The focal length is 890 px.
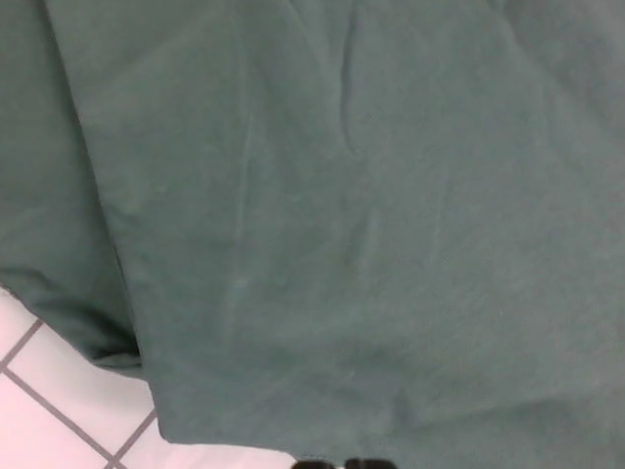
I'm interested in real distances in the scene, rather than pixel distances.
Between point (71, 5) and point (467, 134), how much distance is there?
0.445 ft

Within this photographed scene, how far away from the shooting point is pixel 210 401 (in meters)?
0.28

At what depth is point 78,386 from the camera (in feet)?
0.96

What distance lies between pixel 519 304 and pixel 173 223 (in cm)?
11.4

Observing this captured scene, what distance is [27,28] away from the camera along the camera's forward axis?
30.2 cm

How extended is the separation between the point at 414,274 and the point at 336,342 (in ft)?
0.11

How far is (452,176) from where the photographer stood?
0.29 meters

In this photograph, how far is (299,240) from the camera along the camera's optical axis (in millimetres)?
288

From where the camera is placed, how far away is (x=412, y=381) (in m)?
0.28

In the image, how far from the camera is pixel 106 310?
0.29 metres

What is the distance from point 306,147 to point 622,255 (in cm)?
10.6

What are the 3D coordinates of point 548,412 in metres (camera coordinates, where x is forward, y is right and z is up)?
(0.280, 0.074, -0.056)

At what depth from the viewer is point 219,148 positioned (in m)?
0.29

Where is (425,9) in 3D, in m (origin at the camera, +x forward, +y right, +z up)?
(0.293, 0.036, 0.072)

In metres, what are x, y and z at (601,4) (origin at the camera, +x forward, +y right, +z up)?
(0.289, 0.091, 0.072)

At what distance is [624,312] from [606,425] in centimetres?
3.6

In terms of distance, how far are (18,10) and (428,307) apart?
166mm

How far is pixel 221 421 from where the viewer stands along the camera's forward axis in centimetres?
27.6
